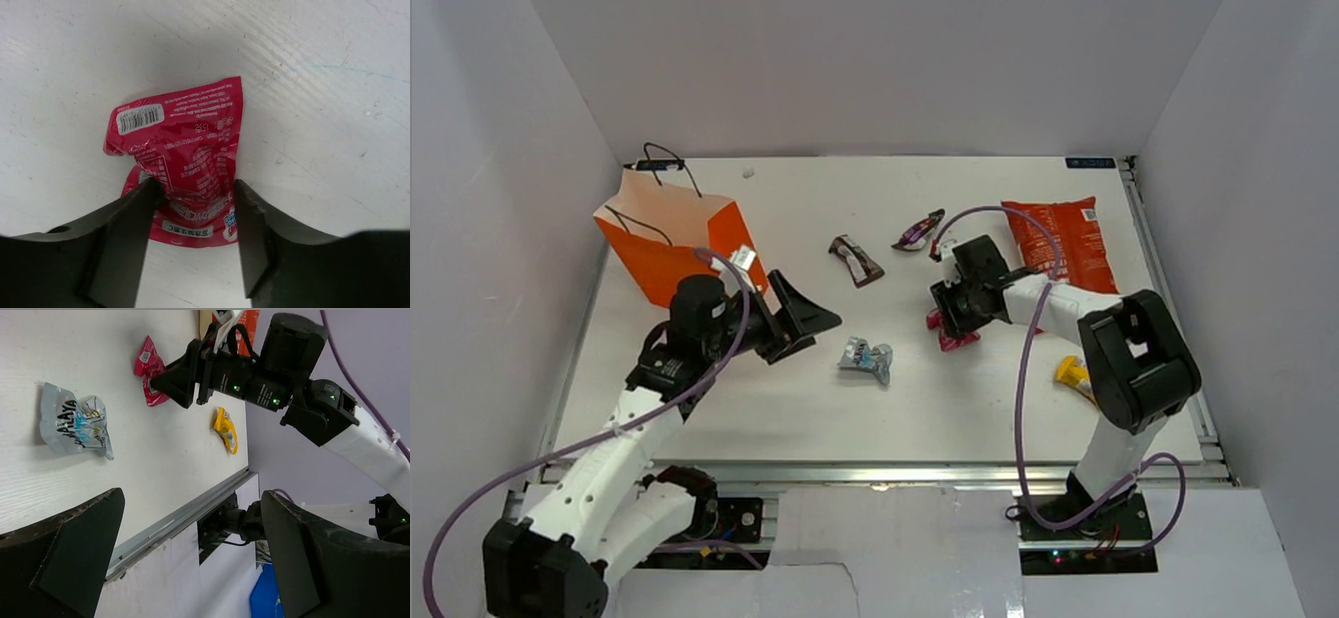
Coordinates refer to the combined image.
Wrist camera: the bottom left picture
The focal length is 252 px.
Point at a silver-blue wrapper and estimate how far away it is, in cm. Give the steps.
Position in the image: (73, 426)
Edges: (41, 417), (106, 424)
Apparent size = sqrt((106 - 41)**2 + (424 - 417)**2) = 65 px
Actual size ~ 7.7 cm
Depth = focal length * actual size / apparent size = 252 * 7.7 / 65 = 29.9 cm
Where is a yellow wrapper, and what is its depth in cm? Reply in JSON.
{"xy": [224, 429], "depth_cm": 59.6}
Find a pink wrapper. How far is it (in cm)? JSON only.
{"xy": [148, 374], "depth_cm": 39.4}
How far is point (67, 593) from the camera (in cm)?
8.9
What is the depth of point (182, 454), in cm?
50.4
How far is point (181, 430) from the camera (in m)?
0.50
